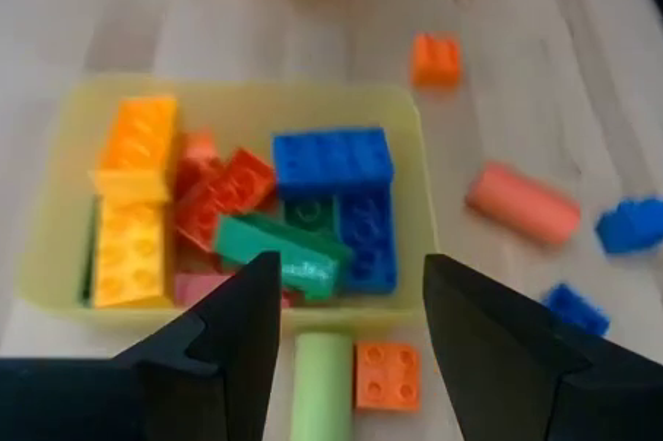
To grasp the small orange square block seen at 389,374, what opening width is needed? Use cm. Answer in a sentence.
The small orange square block seen at 389,374 is approximately 3.1 cm in width.
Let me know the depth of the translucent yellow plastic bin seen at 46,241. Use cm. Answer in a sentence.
Relative to the camera, the translucent yellow plastic bin seen at 46,241 sits at a depth of 21.9 cm.
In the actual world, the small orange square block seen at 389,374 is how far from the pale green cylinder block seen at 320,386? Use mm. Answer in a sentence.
The pale green cylinder block seen at 320,386 lies at a distance from the small orange square block seen at 389,374 of about 34 mm.
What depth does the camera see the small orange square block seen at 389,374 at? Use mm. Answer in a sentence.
The camera is separated from the small orange square block seen at 389,374 by 229 mm.
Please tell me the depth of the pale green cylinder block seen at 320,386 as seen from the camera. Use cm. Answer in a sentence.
The camera is separated from the pale green cylinder block seen at 320,386 by 22.2 cm.
